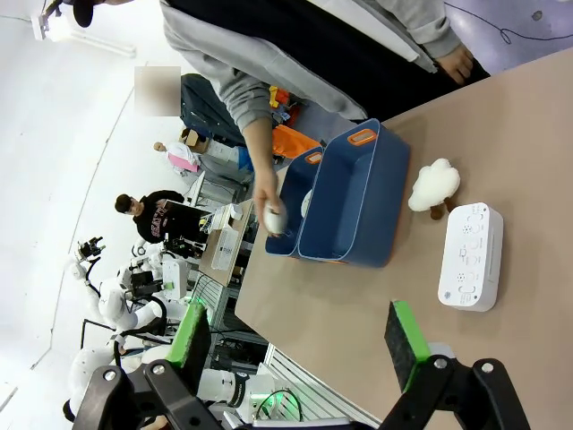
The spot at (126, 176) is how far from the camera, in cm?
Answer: 490 cm.
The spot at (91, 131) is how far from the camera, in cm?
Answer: 445 cm.
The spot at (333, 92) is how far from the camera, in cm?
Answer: 71 cm.
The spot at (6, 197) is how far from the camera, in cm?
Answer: 340 cm.
